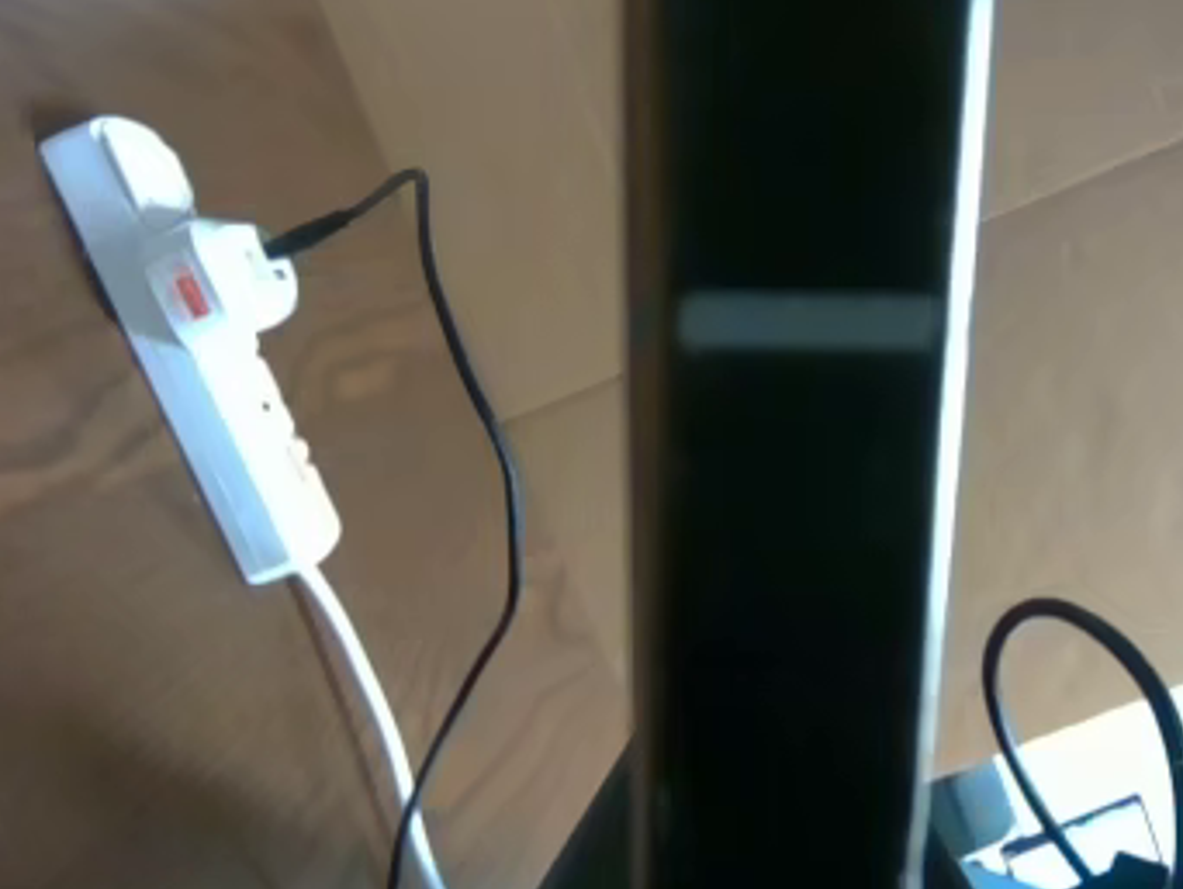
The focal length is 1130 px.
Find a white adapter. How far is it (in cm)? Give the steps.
Position in the image: (195, 288)
Edge pixels: (118, 120), (329, 548)
Size in the image = √((329 − 118)² + (548 − 120)²) = 477 px
Physical size ≈ 20.4 cm
Distance from the camera = focal length × physical size ÷ size in the image = 1130 × 20.4 ÷ 477 = 48.3 cm
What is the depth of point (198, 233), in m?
0.452
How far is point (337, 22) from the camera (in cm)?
88.5
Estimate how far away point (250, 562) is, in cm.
48.0
